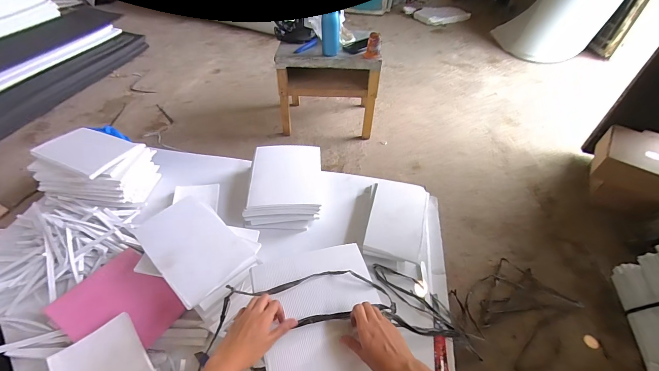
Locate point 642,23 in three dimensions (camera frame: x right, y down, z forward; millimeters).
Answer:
(2011, -1044, 1868)

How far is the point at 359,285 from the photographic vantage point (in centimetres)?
55.6

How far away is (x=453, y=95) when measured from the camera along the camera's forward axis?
1.667 m

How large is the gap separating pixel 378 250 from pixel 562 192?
815 mm

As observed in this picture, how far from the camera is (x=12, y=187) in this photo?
122.5 cm

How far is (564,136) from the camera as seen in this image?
137.4 centimetres

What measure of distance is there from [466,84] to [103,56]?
2.212 m

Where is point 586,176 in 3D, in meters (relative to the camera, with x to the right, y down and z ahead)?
(1.011, -0.037, 1.143)

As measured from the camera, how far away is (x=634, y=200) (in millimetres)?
964

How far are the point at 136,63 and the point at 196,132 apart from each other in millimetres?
950

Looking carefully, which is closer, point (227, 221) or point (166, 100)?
point (227, 221)

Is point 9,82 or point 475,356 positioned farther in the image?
point 9,82

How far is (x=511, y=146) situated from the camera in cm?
136.4

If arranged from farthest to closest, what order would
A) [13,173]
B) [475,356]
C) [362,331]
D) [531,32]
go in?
[531,32], [13,173], [475,356], [362,331]

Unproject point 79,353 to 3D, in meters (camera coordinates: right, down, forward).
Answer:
(-0.517, 0.347, 0.602)

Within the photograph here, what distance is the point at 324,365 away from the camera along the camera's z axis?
47.6cm

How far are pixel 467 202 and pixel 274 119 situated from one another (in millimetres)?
962

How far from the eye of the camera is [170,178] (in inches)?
43.09

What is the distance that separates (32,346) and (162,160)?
0.624m

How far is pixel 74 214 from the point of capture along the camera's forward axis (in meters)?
0.899

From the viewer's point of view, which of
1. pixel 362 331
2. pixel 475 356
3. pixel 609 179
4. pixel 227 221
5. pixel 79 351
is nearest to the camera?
pixel 362 331

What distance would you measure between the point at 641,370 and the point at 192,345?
1.118 meters
